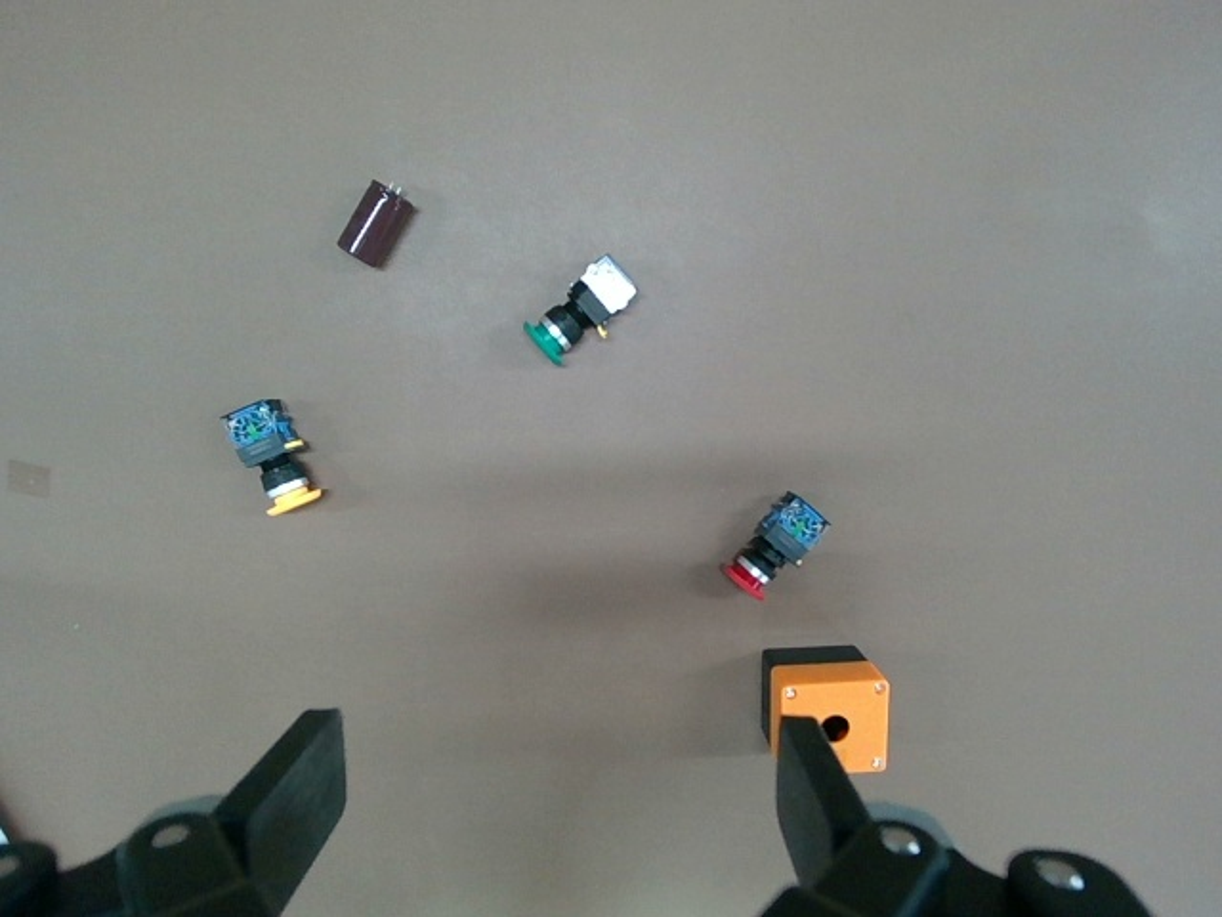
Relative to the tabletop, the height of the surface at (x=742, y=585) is 2.0 cm.
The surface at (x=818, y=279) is 0.0 cm above the tabletop.
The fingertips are 39.0 cm off the tabletop.
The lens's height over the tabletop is 54.2 cm.
